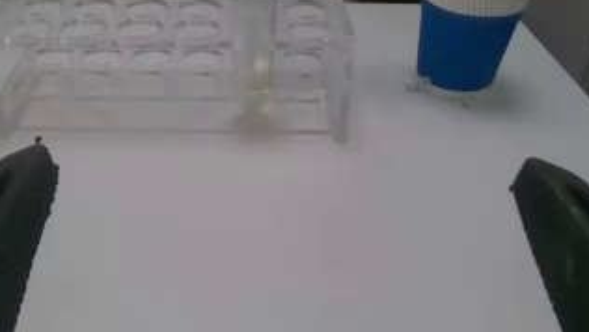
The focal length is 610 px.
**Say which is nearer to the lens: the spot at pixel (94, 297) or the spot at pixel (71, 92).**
the spot at pixel (94, 297)

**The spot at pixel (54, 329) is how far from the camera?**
roughly 0.275 m

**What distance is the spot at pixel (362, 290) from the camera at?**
roughly 0.310 m

